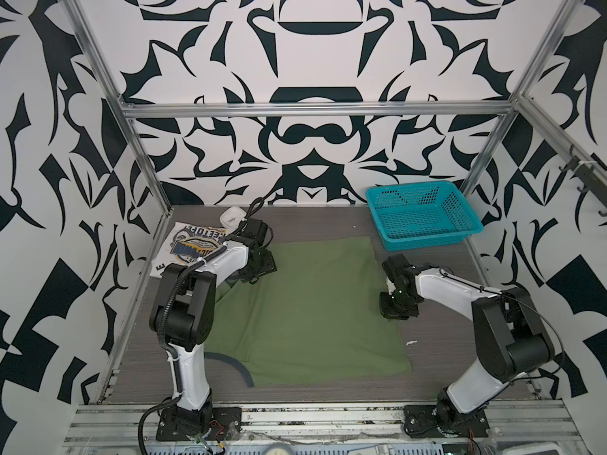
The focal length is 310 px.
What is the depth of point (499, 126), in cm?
99.0
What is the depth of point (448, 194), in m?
1.181
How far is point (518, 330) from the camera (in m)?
0.508
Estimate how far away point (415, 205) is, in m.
1.221
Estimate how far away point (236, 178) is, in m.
1.178
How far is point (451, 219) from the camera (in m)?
1.161
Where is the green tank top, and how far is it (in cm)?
(323, 313), 94.5 cm
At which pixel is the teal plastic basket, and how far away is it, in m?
(431, 213), 1.217 m
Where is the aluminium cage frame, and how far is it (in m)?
(132, 112), 0.953 m
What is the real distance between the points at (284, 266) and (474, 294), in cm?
61.4
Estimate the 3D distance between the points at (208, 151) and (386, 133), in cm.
62.5
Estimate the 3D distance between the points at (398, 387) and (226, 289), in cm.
56.7
